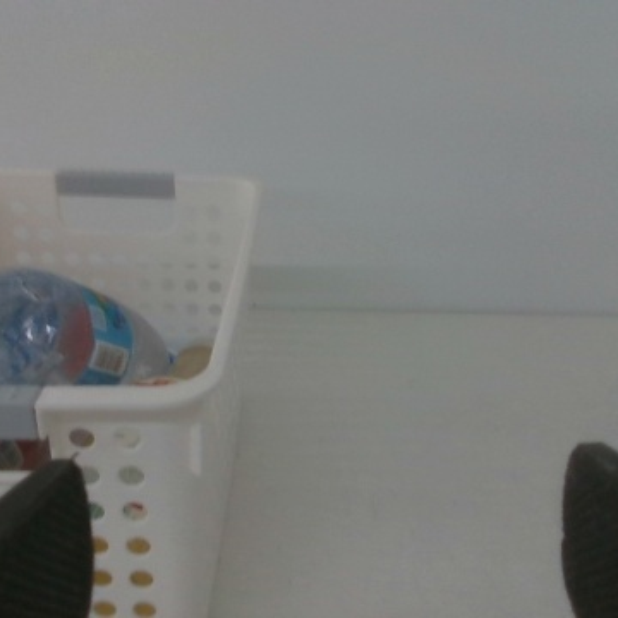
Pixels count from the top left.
(1) How far is the dustbin at pixel column 139, row 404 in front of your fingers, counting only the gripper's forward direction in cm? Just the number.
Solution: 12.3
(2) Sideways distance, fingertips to the dustbin at pixel column 139, row 404 in cm? Just the number. Use signs: + is left.
Solution: +5.6
